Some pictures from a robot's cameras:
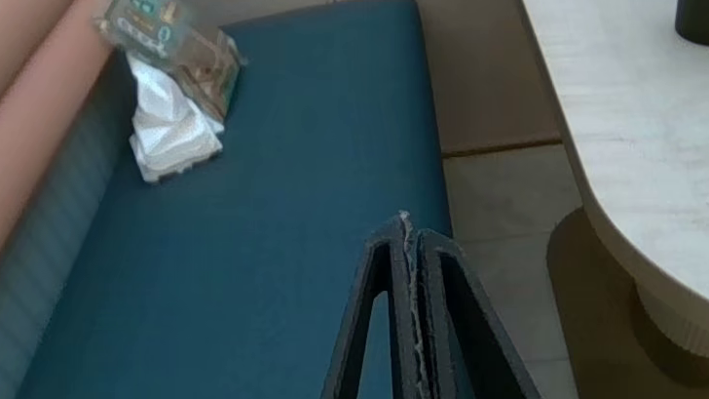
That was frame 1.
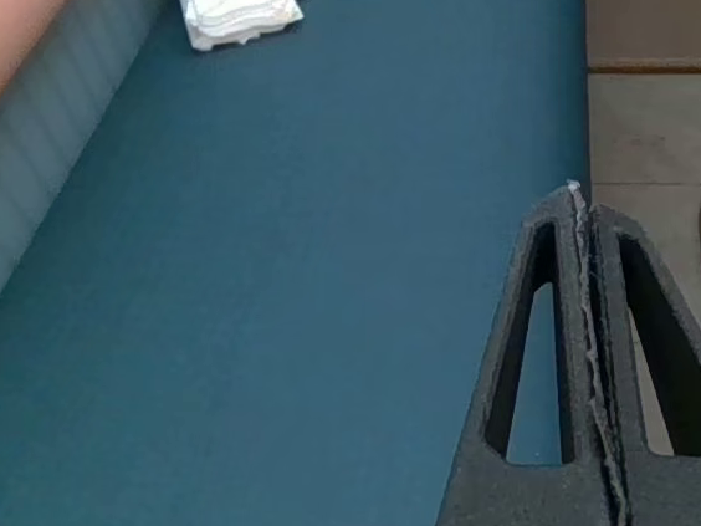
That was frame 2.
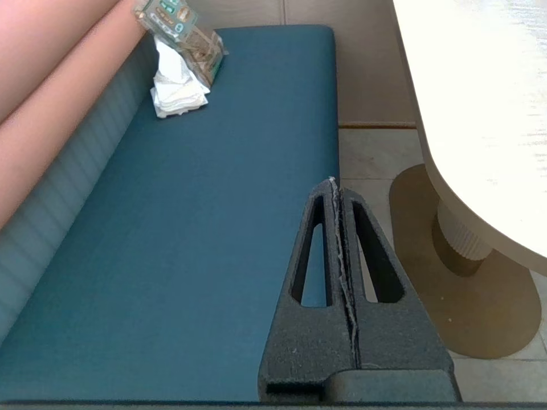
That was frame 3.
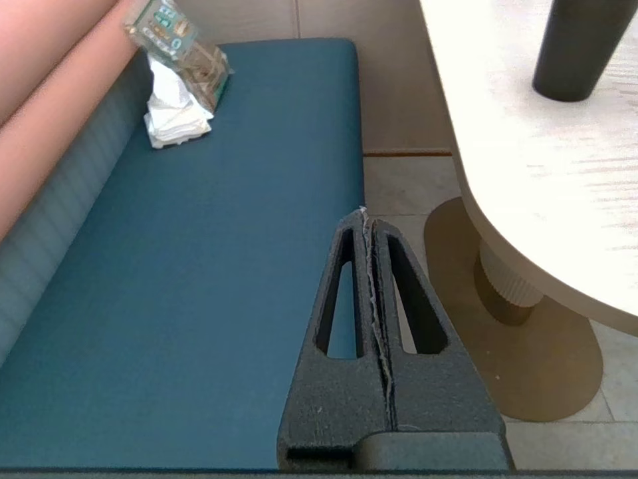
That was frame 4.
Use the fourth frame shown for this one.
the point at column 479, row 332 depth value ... 1.12 metres.
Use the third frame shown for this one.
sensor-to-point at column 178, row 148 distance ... 0.89 metres.
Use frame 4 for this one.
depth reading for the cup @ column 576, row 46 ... 0.41 metres.
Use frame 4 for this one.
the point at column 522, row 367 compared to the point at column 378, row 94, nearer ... The point at column 522, row 367.
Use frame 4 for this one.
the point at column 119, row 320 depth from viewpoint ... 0.67 metres.
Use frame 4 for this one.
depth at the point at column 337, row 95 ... 1.08 metres.
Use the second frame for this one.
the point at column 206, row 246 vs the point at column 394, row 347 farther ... The point at column 206, row 246.
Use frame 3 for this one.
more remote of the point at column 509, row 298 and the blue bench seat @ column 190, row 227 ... The point at column 509, row 298.
